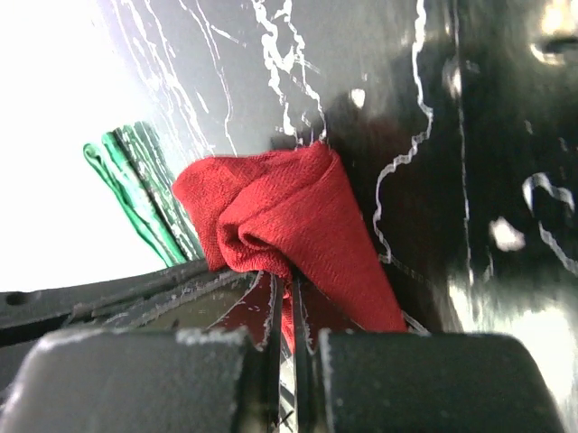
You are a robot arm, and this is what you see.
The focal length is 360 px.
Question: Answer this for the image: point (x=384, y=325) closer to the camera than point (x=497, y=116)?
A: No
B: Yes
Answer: A

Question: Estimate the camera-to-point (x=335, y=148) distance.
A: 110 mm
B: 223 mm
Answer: A

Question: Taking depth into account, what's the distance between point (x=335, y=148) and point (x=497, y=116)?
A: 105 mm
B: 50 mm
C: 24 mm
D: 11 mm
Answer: B

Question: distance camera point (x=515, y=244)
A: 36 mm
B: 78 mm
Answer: B

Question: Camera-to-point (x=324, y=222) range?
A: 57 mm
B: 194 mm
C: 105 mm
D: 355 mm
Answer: C

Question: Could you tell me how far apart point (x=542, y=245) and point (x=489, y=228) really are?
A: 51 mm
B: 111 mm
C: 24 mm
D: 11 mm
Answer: D

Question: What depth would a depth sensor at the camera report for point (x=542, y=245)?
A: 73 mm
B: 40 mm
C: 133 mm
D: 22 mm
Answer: A

